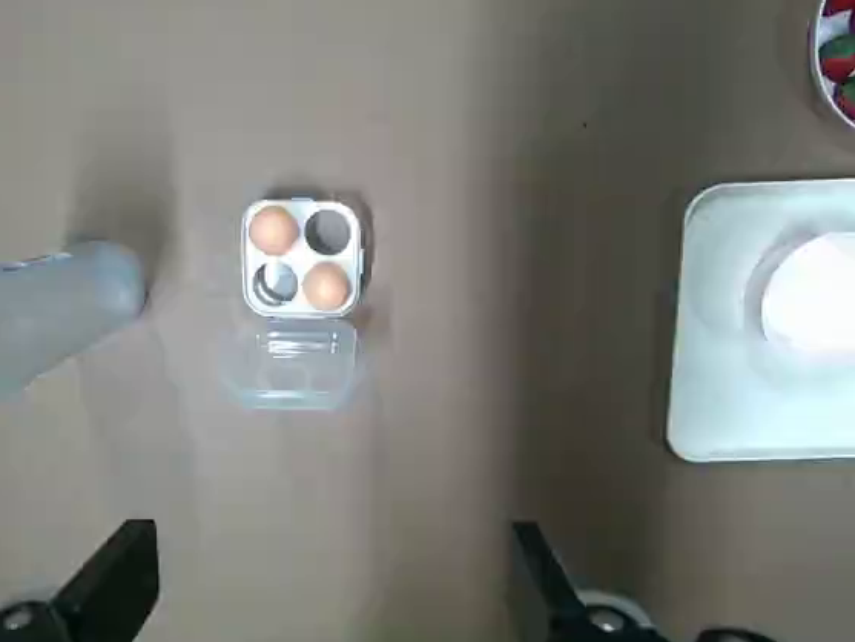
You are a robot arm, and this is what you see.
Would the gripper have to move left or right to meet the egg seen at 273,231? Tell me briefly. The egg seen at 273,231? left.
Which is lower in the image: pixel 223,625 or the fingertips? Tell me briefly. Pixel 223,625 is lower in the image.
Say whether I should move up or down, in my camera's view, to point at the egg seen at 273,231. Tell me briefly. Should be up.
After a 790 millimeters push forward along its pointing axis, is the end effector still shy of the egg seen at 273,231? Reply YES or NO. NO
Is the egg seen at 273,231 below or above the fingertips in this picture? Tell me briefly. The egg seen at 273,231 appears above the fingertips in the picture.
